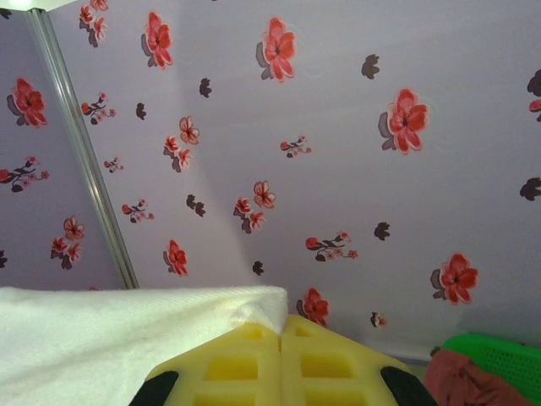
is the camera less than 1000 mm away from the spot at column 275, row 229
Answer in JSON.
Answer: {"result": true}
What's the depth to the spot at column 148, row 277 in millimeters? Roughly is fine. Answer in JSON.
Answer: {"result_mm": 1035}
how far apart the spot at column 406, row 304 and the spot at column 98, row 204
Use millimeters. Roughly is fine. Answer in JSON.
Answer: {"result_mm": 874}
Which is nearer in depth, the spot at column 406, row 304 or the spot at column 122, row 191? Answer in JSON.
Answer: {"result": "spot at column 406, row 304"}
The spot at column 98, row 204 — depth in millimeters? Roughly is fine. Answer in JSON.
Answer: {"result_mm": 965}
